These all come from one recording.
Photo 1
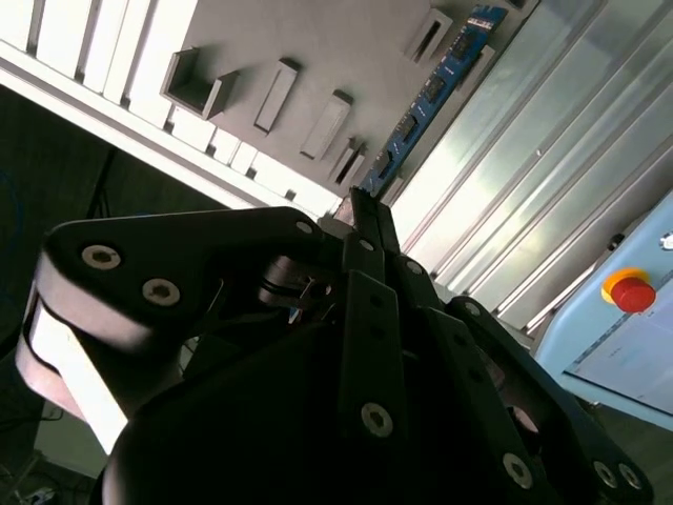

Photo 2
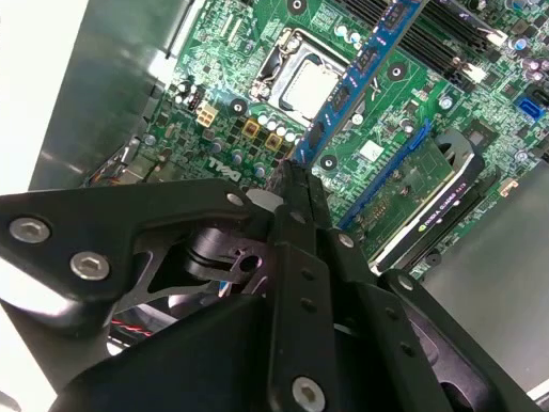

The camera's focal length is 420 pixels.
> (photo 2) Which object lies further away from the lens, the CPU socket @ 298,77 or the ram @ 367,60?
CPU socket
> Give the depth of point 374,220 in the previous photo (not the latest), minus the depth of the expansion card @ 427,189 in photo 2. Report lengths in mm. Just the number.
-90
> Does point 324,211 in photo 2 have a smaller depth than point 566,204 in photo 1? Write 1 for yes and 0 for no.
1
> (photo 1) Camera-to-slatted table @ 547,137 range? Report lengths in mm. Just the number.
334
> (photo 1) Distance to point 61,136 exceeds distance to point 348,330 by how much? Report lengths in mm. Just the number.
1148
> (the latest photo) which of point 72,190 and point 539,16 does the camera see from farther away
point 539,16
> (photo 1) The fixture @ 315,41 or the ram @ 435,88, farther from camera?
fixture
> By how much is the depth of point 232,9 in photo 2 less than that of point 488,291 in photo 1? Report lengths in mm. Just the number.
146
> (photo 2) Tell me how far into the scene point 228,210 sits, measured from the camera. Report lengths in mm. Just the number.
110
